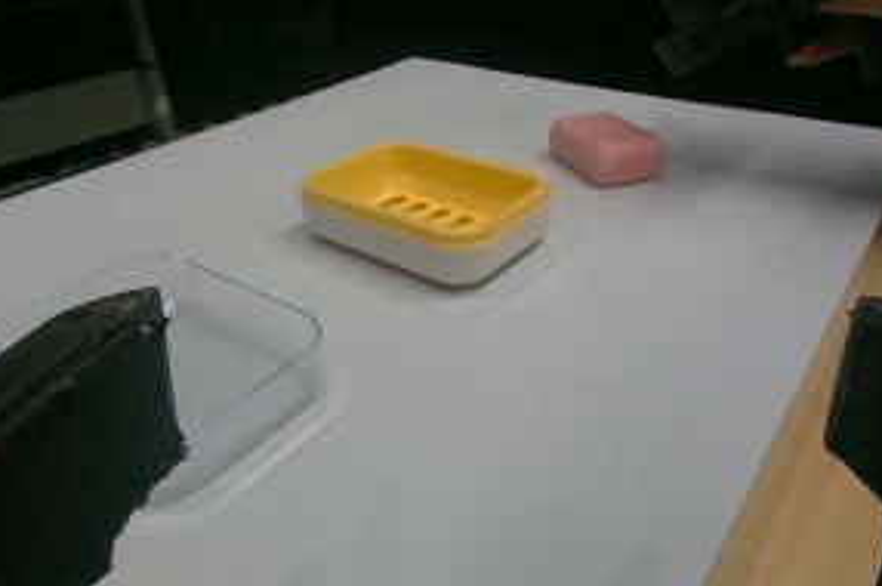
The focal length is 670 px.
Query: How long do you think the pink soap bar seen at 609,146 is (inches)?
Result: My estimate is 3.3 inches.
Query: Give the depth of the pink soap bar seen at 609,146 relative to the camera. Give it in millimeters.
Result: The pink soap bar seen at 609,146 sits about 448 millimeters away.
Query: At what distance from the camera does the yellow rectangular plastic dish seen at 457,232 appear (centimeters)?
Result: Looks like 33.5 centimeters.
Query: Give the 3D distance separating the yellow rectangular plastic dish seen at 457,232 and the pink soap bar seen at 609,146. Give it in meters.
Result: About 0.168 meters apart.
